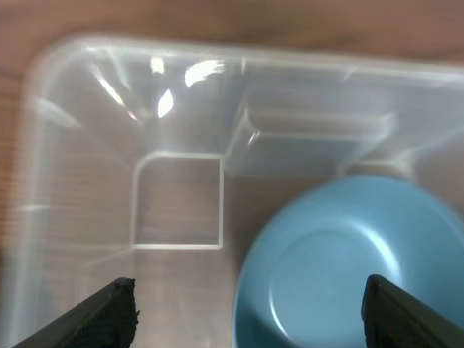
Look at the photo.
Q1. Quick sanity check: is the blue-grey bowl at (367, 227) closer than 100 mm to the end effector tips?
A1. Nope.

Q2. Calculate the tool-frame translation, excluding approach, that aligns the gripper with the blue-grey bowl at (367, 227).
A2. Right: 97 mm and down: 71 mm.

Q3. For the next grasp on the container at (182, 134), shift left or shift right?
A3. Left.

